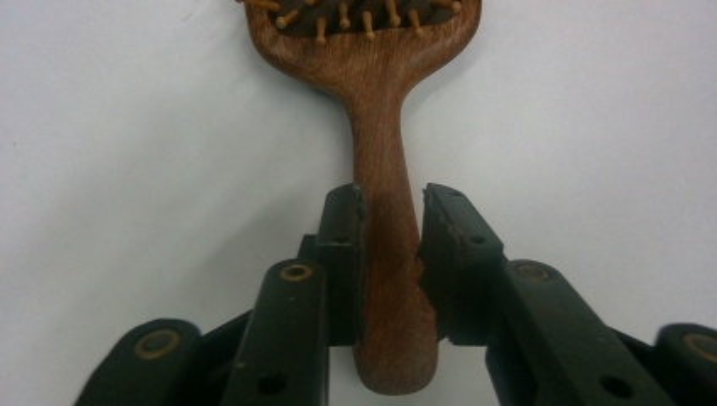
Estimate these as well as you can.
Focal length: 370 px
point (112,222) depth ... 141 mm
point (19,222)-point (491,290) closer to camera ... Point (491,290)
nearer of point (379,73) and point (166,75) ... Point (379,73)
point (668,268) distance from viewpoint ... 144 mm
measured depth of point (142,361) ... 53 mm
